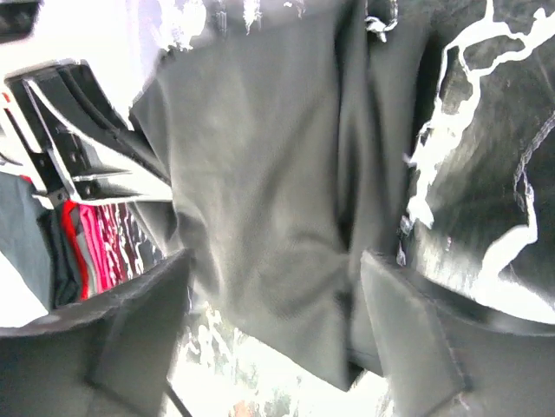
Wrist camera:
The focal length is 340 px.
* **the point at (452, 263) camera range:** 0.15 meters
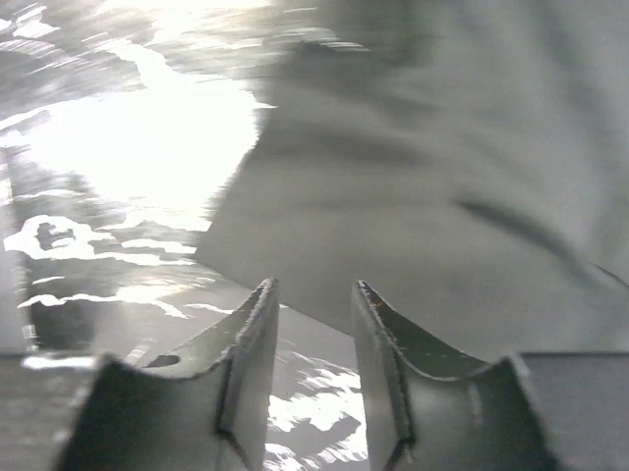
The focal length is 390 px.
* **the point at (427, 266) camera range:** 0.24 meters
